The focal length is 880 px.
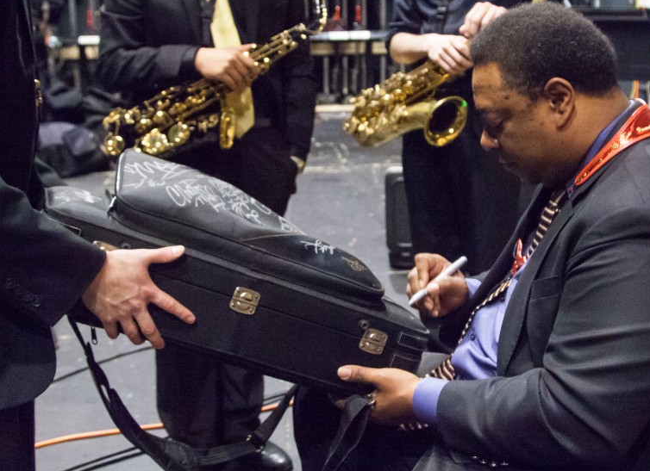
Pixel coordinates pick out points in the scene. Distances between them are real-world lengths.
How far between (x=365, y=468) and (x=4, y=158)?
0.88 metres

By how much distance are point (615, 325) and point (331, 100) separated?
7.42m

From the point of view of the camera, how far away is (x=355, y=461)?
170 cm

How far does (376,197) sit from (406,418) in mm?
4173

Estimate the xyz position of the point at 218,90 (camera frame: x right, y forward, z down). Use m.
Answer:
(-0.30, 2.45, -0.41)

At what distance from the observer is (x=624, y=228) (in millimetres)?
1267

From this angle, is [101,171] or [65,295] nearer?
[65,295]

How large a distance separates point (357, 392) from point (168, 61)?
46.8 inches

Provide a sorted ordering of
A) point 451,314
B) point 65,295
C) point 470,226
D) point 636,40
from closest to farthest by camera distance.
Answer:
point 65,295 < point 451,314 < point 470,226 < point 636,40

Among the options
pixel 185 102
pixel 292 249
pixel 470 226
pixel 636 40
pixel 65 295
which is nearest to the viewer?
pixel 65 295

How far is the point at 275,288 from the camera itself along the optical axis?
54.8 inches

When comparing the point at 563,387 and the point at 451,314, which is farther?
the point at 451,314

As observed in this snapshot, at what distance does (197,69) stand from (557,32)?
1.16 meters

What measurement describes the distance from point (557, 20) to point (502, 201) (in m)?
1.64

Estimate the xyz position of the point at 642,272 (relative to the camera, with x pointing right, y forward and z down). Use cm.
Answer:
(44, 126, 5)

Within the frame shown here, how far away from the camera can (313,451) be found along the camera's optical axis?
5.80 feet

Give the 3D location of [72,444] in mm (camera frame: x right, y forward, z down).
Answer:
(-793, 2792, 652)

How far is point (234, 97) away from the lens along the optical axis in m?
2.43

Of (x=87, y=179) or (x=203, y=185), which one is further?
(x=87, y=179)

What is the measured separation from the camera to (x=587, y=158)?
1.45 m

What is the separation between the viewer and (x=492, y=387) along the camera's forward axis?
139 cm

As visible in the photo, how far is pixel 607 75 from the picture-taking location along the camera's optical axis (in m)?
1.44

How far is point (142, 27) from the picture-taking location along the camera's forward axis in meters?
2.43
